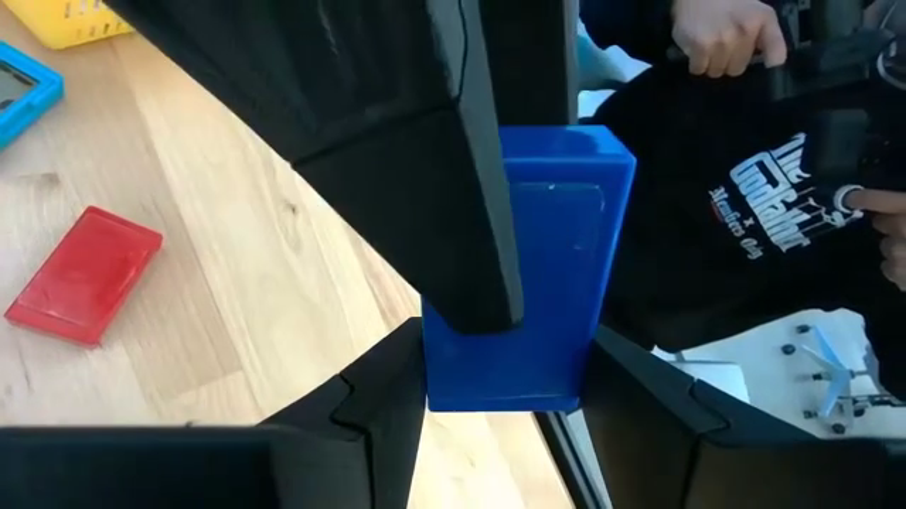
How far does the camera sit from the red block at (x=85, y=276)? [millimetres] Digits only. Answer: 212
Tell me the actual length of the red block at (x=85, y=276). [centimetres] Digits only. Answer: 6.1
